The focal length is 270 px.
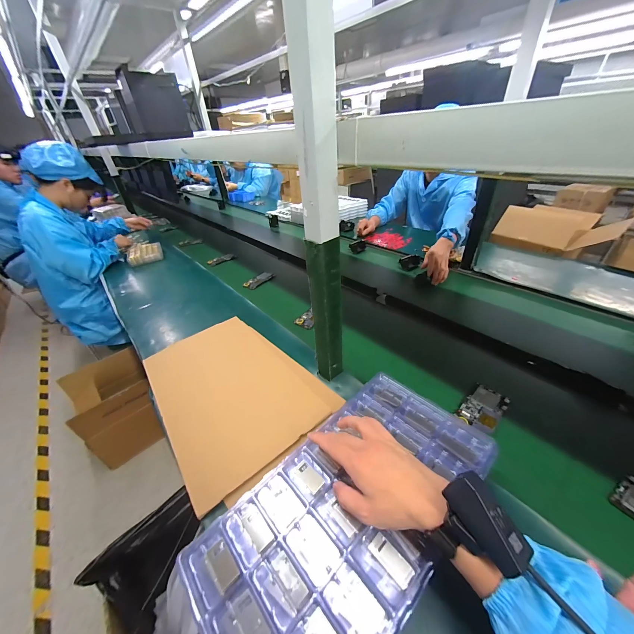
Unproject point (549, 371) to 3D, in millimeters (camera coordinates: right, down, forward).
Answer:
(497, 116, 573)

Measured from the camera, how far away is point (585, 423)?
0.529 meters

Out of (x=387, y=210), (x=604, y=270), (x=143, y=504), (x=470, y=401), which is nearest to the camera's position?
(x=470, y=401)

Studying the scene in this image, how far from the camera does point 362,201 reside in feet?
5.401

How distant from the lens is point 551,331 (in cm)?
76.7

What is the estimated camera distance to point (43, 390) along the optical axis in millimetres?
1611

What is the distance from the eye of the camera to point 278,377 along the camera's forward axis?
23.74 inches

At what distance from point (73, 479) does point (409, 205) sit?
6.891 ft

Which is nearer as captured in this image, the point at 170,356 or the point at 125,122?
the point at 170,356

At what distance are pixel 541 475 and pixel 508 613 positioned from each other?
0.923 feet

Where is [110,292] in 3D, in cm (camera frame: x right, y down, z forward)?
(-76.4, -9.0, 99.4)

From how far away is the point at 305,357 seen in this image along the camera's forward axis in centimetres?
64.4

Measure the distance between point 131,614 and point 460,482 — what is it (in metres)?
0.715

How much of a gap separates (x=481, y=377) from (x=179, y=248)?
1380 millimetres

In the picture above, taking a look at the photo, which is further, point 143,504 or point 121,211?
point 121,211

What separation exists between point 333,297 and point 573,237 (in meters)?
1.282

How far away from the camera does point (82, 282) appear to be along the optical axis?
118.2 centimetres

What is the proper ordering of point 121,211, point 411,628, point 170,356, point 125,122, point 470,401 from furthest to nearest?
1. point 125,122
2. point 121,211
3. point 170,356
4. point 470,401
5. point 411,628

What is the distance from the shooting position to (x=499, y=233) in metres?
1.269

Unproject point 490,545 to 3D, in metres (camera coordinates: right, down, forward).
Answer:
(0.143, 0.188, 0.221)

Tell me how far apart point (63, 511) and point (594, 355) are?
1.910 meters

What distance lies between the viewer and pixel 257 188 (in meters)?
2.303

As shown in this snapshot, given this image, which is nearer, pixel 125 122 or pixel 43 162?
pixel 43 162
